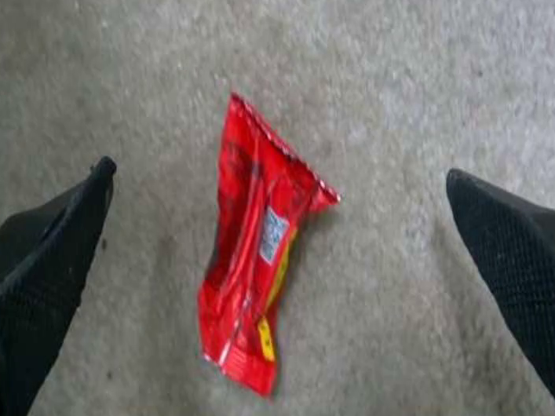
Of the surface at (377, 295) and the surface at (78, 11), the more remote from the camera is the surface at (78, 11).
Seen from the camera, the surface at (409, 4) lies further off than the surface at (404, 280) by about 28 millimeters.
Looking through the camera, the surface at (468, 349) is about 146 millimeters away.
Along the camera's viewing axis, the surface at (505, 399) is 142 millimeters out.
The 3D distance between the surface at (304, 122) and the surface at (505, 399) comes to 107 millimeters.
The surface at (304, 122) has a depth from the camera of 166 millimeters.
